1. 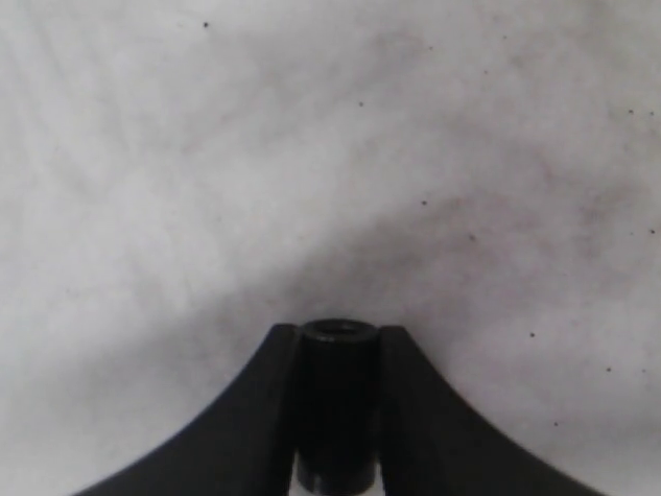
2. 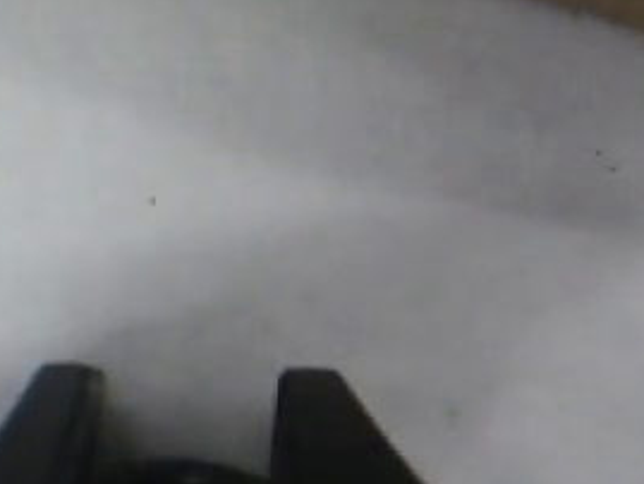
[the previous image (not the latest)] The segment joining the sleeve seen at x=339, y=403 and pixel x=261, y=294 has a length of 3.0 centimeters.
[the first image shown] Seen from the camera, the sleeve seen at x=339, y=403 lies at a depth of 10.5 centimeters.
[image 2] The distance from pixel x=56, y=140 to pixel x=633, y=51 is 6.2 centimeters.
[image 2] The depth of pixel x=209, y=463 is 12.0 centimeters.
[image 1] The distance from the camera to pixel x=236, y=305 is 12.0 centimeters.
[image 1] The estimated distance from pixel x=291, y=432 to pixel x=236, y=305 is 3.1 centimeters.
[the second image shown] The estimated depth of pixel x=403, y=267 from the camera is 12.8 centimeters.
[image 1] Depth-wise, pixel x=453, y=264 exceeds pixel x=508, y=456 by 4.7 centimeters.
